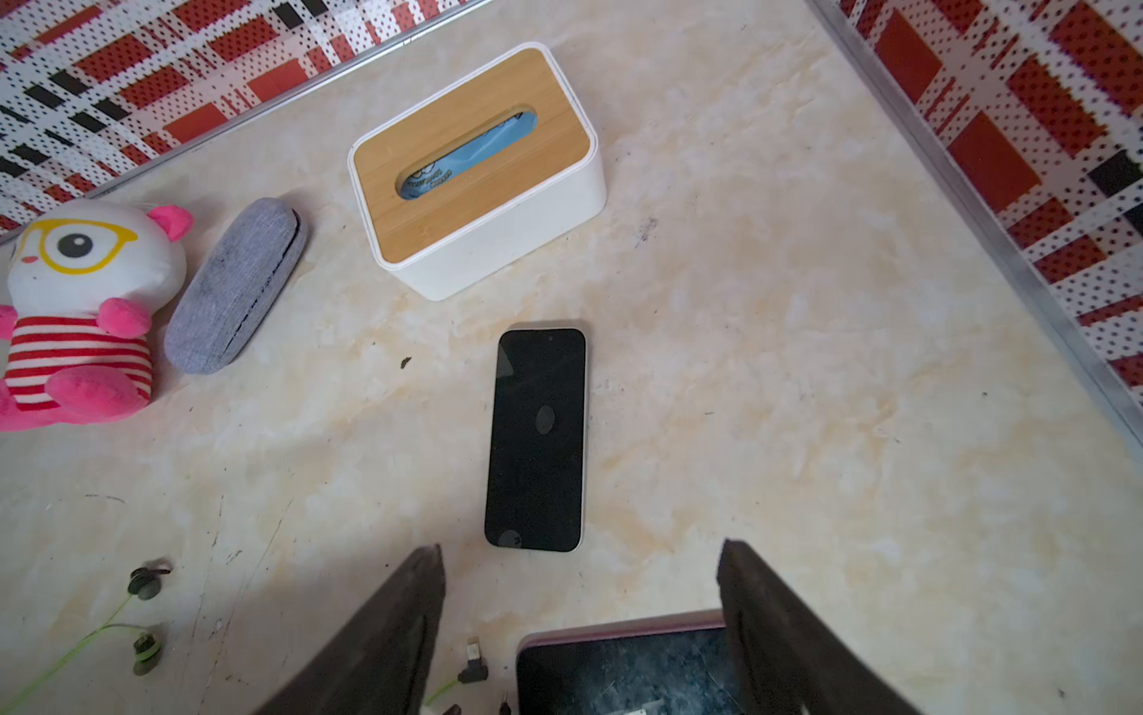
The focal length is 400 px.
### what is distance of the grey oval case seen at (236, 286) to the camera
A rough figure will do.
Looks like 13 inches.

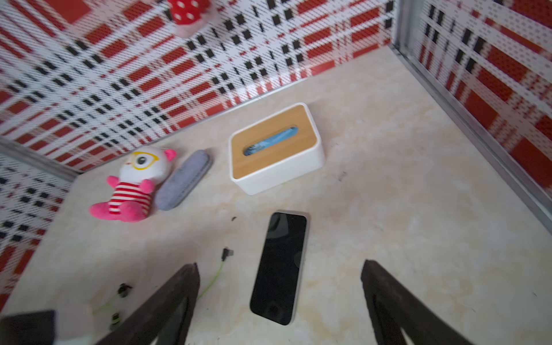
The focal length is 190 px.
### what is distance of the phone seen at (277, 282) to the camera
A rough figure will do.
Looks like 12 inches.

